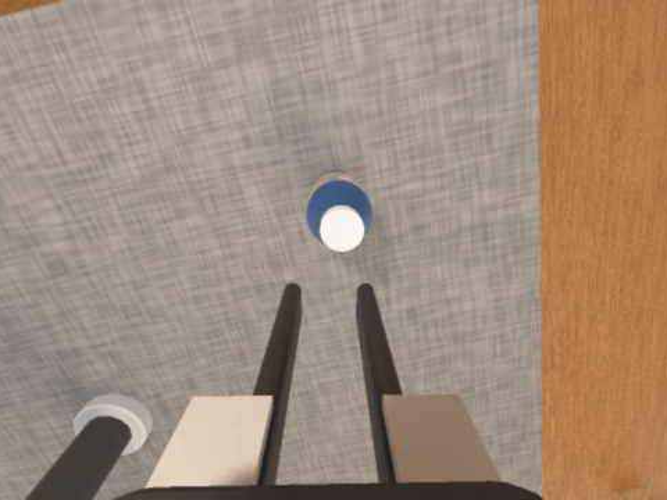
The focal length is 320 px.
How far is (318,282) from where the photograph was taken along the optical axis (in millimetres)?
388

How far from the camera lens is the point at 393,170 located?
1.132 ft

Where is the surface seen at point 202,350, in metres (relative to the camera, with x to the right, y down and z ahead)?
(-0.167, 0.127, 0.416)

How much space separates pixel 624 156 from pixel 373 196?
145.5 centimetres

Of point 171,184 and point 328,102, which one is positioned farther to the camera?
point 171,184

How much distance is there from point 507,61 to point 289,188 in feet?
0.82

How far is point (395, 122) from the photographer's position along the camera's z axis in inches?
12.96

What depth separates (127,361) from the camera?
41.8cm

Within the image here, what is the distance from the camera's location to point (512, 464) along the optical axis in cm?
50.3

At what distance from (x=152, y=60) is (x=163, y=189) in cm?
12.0

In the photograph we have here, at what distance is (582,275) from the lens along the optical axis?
4.662ft

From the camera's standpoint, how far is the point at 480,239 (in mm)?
374

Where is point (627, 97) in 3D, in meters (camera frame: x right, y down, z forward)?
(1.093, -0.568, 1.176)

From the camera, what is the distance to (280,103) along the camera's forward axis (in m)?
0.32

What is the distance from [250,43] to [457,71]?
0.656ft
